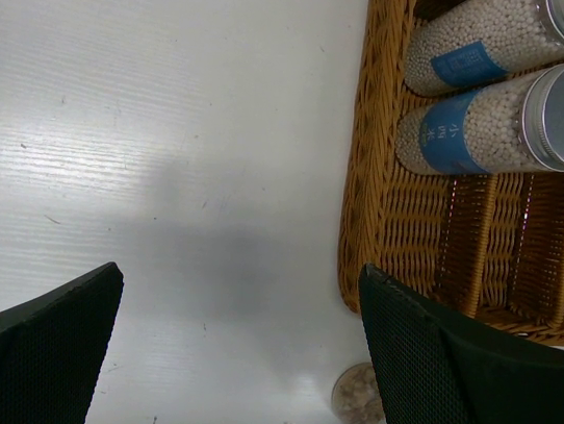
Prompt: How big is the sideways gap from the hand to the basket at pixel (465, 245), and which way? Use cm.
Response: Best guess: 18.2 cm to the right.

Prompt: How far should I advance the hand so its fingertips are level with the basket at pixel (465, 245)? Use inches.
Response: Around 4.8 in to go.

